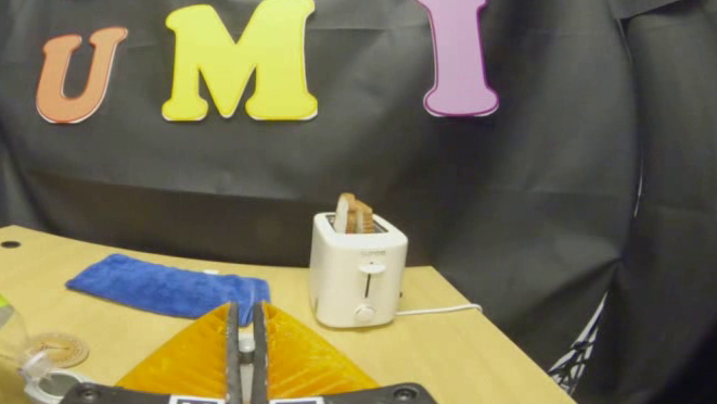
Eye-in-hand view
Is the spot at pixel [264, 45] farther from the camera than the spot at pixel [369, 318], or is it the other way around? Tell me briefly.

The spot at pixel [264, 45], it's more distant.

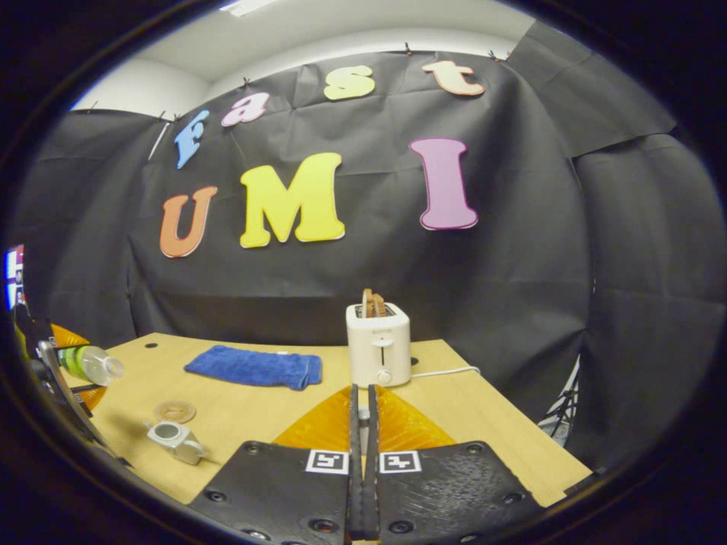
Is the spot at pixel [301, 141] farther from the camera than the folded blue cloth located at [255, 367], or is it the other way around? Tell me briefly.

The spot at pixel [301, 141], it's more distant.

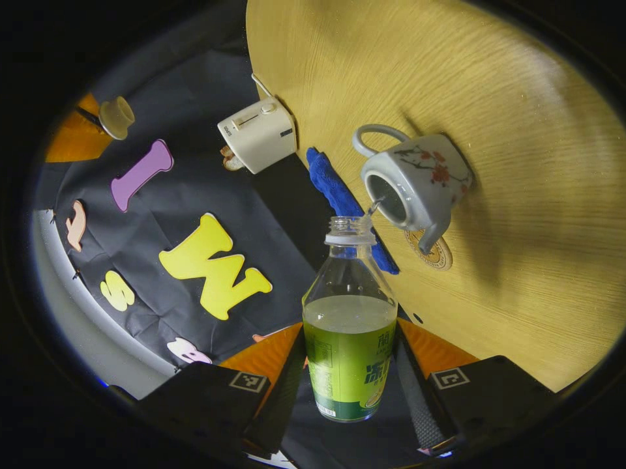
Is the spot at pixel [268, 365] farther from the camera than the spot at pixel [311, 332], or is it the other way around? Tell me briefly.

The spot at pixel [311, 332], it's more distant.

